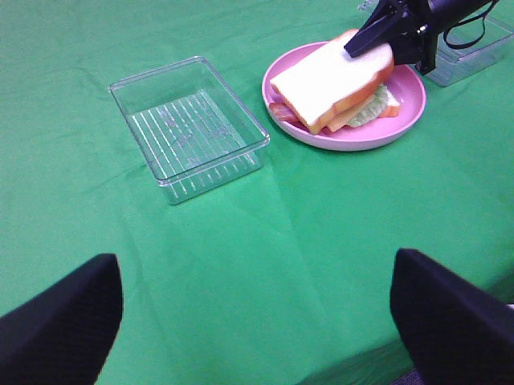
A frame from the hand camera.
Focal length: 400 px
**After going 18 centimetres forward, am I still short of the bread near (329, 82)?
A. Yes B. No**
A.

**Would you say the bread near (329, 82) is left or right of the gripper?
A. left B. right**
B.

